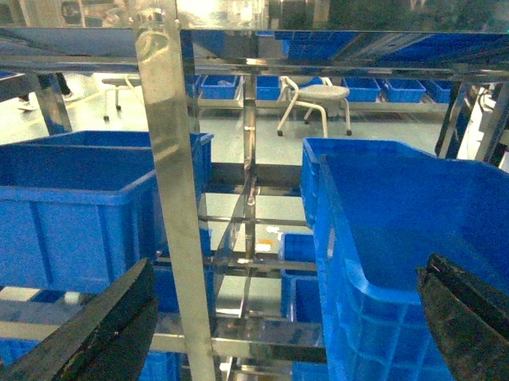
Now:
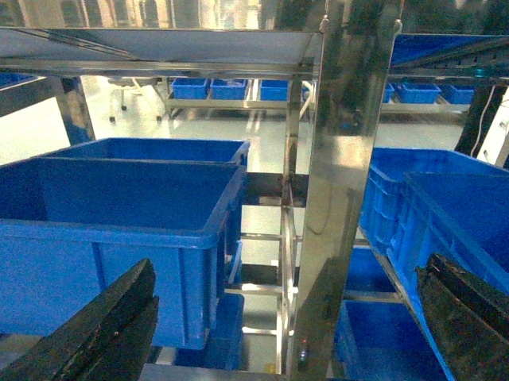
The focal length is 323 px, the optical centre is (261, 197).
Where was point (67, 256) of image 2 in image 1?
[11, 214]
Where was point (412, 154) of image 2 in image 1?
[364, 144]
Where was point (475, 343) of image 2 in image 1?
on the gripper
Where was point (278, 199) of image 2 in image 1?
[242, 187]
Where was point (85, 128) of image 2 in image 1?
[62, 122]
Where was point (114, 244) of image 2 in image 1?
[47, 201]
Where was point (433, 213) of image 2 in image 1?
[326, 183]
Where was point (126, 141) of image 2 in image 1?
[99, 133]
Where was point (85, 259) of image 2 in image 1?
[26, 216]
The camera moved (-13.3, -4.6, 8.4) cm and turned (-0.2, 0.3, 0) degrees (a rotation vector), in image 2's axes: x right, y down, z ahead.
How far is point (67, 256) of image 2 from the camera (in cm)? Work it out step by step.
In image 1: (11, 214)
Lens distortion: small
Corrected for the turn = (11, 214) rotated by (0.2, -0.3, 0) degrees = (8, 213)
Shift in x = 8 − 67 = -59 px
Pixels from centre = 8 − 261 = -253 px
Depth = (focal length × move right − pixels from centre × move ahead) ÷ shift = (323 × (-13.3) − (-253) × 8.4) ÷ (-59) = (-4295.9 − (-2125.2)) ÷ (-59) = -2170.7 ÷ (-59) = 36.8 cm
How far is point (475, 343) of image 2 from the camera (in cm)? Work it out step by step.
In image 1: it moves with the camera, so can't triangulate
Depth by eye ≈ 8.1 cm
